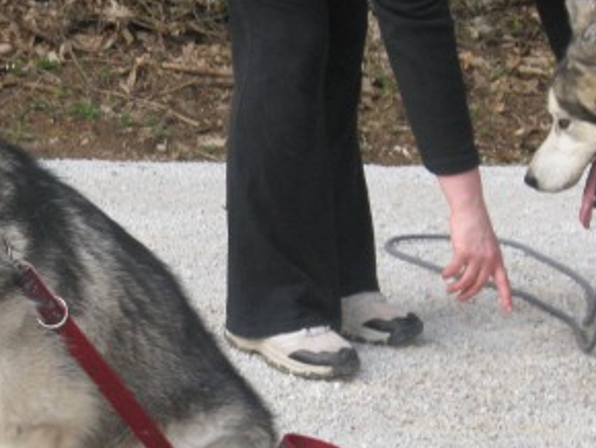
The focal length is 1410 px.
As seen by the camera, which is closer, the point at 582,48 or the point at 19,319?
the point at 19,319

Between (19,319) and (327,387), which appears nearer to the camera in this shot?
(19,319)

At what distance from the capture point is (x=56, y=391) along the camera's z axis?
9.90 feet

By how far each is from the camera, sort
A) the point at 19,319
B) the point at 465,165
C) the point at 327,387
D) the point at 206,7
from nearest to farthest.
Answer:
the point at 19,319 < the point at 465,165 < the point at 327,387 < the point at 206,7

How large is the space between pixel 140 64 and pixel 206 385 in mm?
6295

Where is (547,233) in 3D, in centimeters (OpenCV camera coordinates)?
(116, 5, 671)

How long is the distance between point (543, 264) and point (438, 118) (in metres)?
2.37

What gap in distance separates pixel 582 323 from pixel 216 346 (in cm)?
227

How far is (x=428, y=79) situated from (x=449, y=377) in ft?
4.46

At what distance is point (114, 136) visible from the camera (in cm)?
870

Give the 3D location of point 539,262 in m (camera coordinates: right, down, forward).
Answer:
(1.06, 0.17, 6.31)

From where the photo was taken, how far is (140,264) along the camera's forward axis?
11.5 ft

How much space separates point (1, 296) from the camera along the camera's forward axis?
297 cm

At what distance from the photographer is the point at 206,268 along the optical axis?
5.99 m

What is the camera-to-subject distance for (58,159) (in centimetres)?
792

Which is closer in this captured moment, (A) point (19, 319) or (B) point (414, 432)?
(A) point (19, 319)

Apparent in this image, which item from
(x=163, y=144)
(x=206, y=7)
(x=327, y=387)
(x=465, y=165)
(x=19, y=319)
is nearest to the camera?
(x=19, y=319)

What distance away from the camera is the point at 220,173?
7.58 meters

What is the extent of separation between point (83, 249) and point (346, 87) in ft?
6.76

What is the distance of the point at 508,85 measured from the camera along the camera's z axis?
9854 millimetres

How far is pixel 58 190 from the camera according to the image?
3.38 meters

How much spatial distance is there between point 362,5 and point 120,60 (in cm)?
477

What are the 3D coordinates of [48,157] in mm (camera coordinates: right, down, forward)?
(-1431, -385, 8044)
